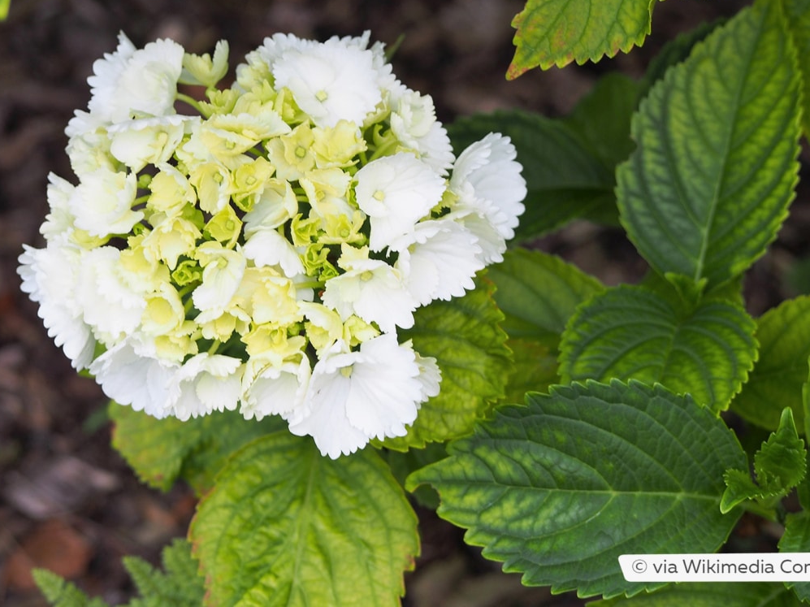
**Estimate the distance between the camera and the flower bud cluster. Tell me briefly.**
39.4 centimeters, roughly.

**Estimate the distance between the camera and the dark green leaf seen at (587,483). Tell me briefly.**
42.0 centimeters, roughly.

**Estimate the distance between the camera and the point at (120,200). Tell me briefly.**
39.8 centimeters, roughly.

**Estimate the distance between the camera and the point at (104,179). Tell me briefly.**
40.4 centimeters, roughly.

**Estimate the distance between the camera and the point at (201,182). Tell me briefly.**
39.7 centimeters, roughly.

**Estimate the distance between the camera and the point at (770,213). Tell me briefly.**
47.1 centimeters, roughly.

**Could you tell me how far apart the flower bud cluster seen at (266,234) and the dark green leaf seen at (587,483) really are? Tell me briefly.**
About 12.3 centimeters.

